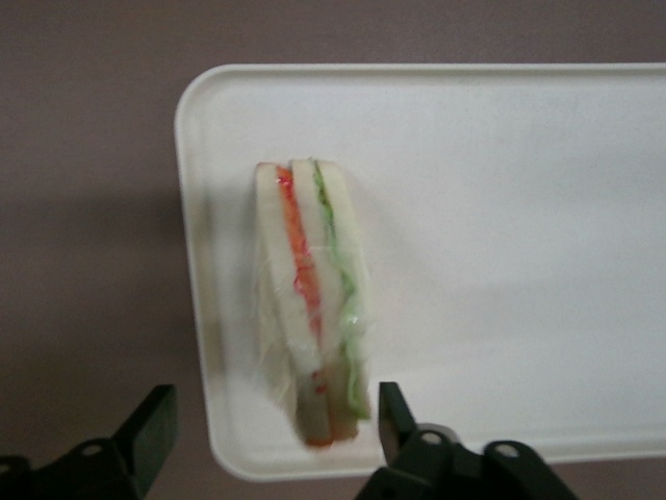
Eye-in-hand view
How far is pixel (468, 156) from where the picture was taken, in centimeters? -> about 25 centimeters
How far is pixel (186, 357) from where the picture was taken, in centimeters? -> about 27 centimeters
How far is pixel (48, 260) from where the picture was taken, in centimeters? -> about 25 centimeters
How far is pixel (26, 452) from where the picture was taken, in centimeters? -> about 28 centimeters
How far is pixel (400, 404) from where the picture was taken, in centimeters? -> about 13 centimeters
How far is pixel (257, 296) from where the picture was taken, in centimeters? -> about 26 centimeters
